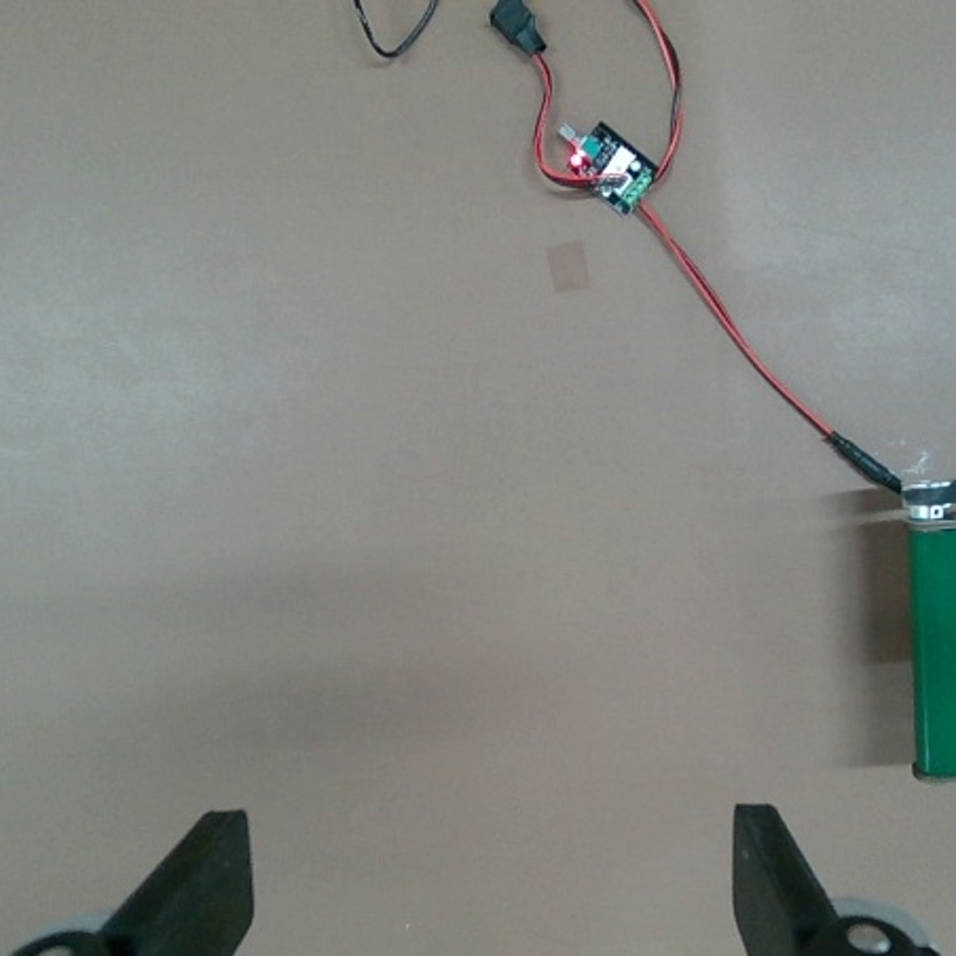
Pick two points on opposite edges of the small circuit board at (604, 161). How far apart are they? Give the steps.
Actual span ≈ 6.5 cm
Edges: (564, 130), (645, 194)
Span in pixels = sqrt((645 - 564)^2 + (194 - 130)^2) = 103 px
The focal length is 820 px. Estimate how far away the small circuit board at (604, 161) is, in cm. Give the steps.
Depth = focal length * actual span / span in pixels = 820 * 6.5 / 103 = 51.7 cm
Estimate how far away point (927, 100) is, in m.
0.50
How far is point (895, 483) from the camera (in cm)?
52.5
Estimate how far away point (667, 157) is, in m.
0.51
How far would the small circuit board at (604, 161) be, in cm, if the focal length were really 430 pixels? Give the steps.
Depth = focal length * actual span / span in pixels = 430 * 6.5 / 103 = 27.1 cm
